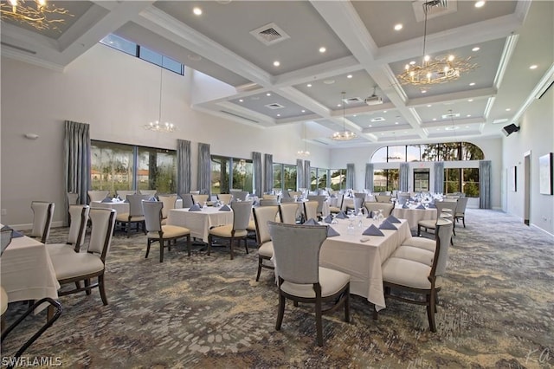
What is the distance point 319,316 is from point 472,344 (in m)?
1.29

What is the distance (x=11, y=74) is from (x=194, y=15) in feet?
17.0

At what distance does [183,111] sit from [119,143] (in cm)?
269

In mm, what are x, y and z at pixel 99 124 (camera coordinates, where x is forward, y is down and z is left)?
(7980, -1791, 5296)

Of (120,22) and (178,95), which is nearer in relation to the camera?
(120,22)

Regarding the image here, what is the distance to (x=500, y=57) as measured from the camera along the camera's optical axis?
611 cm

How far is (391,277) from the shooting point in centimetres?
248

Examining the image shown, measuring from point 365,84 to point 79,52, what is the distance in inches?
296

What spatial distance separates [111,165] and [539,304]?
9.99 meters

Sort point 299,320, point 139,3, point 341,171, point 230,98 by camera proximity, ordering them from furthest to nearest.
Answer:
point 341,171, point 230,98, point 139,3, point 299,320

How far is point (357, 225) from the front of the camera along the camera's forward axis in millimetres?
3402

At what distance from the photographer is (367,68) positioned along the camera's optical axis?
644 cm

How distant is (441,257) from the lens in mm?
2361

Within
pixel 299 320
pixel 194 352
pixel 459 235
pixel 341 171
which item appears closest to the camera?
pixel 194 352

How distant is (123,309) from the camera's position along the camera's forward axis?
8.89 ft

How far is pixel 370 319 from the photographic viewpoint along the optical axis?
2.55 m

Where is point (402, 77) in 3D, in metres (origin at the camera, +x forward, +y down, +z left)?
(5.16, -2.06, -2.42)

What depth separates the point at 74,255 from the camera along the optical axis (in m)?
2.87

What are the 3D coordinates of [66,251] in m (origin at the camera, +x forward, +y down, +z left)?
(2.98, 0.75, 2.34)

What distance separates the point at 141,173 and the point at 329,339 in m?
8.75

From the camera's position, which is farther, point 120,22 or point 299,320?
point 120,22

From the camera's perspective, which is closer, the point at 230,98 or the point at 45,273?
the point at 45,273

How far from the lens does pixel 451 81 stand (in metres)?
7.57
